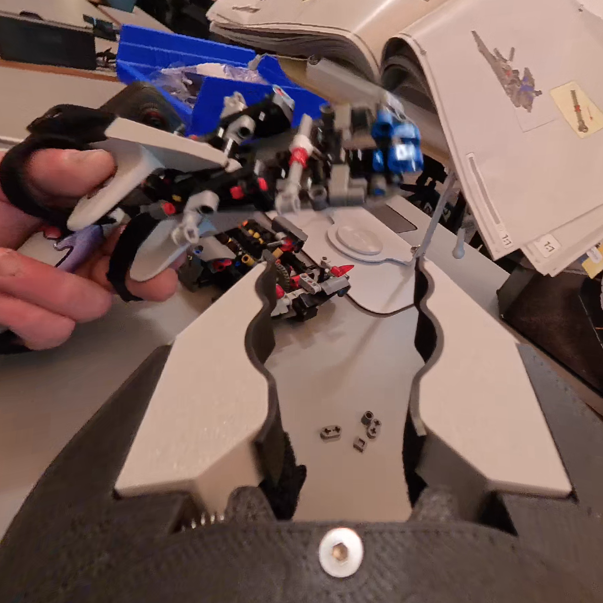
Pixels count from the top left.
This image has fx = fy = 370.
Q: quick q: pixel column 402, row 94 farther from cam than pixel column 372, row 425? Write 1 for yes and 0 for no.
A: 1
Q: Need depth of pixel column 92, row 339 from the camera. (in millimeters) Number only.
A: 275
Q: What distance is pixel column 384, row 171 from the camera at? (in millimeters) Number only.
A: 161
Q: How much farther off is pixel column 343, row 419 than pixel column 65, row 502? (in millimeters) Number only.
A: 207
